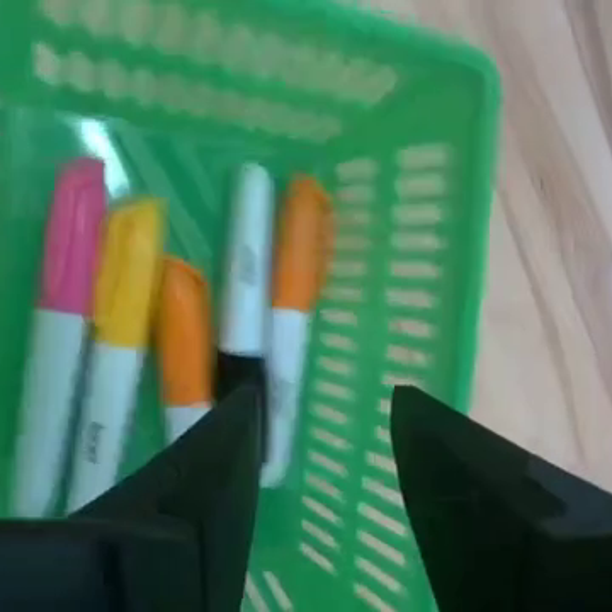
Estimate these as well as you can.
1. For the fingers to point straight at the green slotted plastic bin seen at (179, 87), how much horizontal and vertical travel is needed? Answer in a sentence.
Move the gripper 3.3 cm to the left and 5.9 cm up.
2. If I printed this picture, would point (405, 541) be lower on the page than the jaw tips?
Yes.
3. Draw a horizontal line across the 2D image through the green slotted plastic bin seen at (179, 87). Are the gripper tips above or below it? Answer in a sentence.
The gripper tips appear below the green slotted plastic bin seen at (179, 87) in the 2D image.
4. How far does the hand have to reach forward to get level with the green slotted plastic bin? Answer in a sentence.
The green slotted plastic bin is 4.0 cm ahead.
